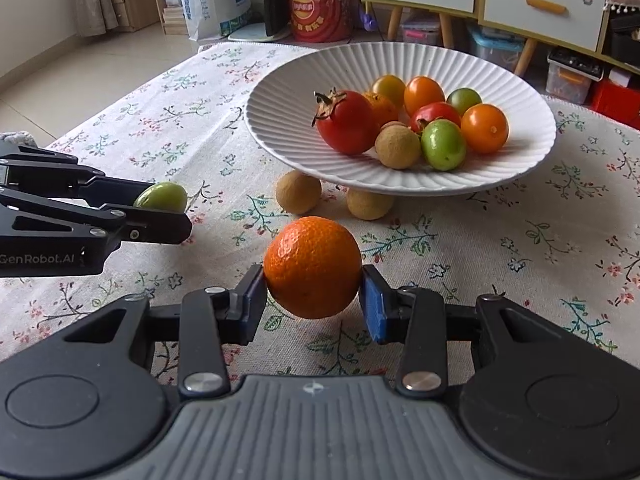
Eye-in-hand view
- Is the tangerine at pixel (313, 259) more than 80 millimetres wide?
[A] Yes
[B] No
- B
- Versus the orange tomato at pixel (484, 124), is the white ribbed plate at pixel (280, 107) further right or further left in the image?
[A] left
[B] right
- A
- Assuming the tangerine stays put, should the white ribbed plate at pixel (280, 107) be carried down or up in the picture to reach it?
[A] up
[B] down
- B
- To get to the white ribbed plate at pixel (280, 107), must the green fruit at pixel (443, 143) move right or left in the picture?
[A] left
[B] right
- A
- To bring the green fruit at pixel (443, 143) to the tangerine, is the motion to the right or to the left in the image?
[A] right
[B] left
- B
- in the picture, is the tangerine down or up relative to the green fruit at pixel (443, 143)?
[A] down
[B] up
- A
- With respect to the image's vertical axis, is the orange tomato at pixel (484, 124) displaced down or up from the tangerine?
[A] up
[B] down
- A
- compared to the orange tomato at pixel (484, 124), is the tangerine closer to or farther from the camera?
[A] closer
[B] farther
- A
